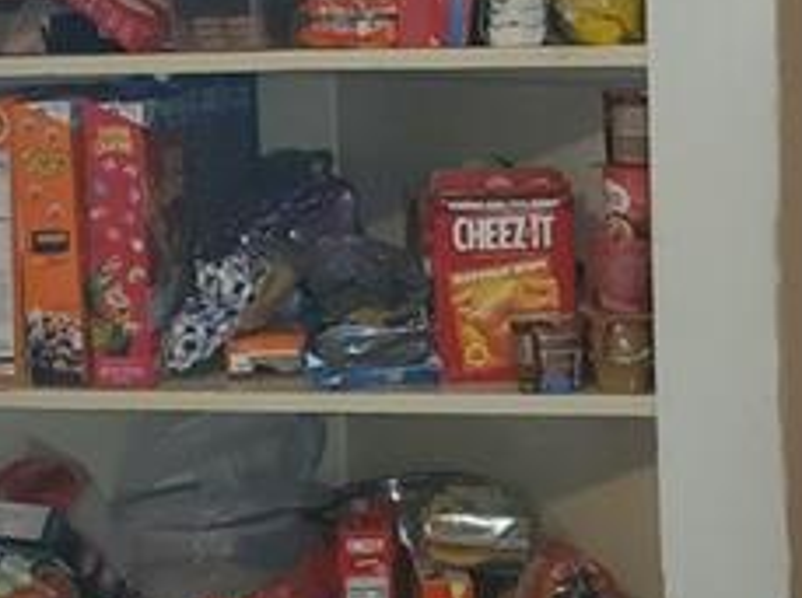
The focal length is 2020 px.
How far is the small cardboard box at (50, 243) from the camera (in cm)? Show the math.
Endpoints: (41, 101), (57, 387)
Real size ≈ 32.0 cm
Size in pixels = √((57 − 41)² + (387 − 101)²) = 286 px
Depth = focal length × real size / size in pixels = 2020 × 32.0 / 286 = 226.0 cm
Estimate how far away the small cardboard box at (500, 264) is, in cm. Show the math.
Endpoints: (500, 168), (500, 385)
Real size ≈ 24.1 cm
Size in pixels = 385 − 168 = 217 px
Depth = focal length × real size / size in pixels = 2020 × 24.1 / 217 = 224.3 cm
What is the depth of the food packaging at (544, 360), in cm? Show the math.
Endpoints: (549, 315), (548, 394)
Real size ≈ 8.6 cm
Size in pixels = √((549 − 548)² + (394 − 315)²) = 79 px
Depth = focal length × real size / size in pixels = 2020 × 8.6 / 79 = 219.9 cm
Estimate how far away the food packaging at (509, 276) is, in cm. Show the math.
Endpoints: (499, 168), (499, 384)
Real size ≈ 24.0 cm
Size in pixels = 384 − 168 = 216 px
Depth = focal length × real size / size in pixels = 2020 × 24.0 / 216 = 224.4 cm
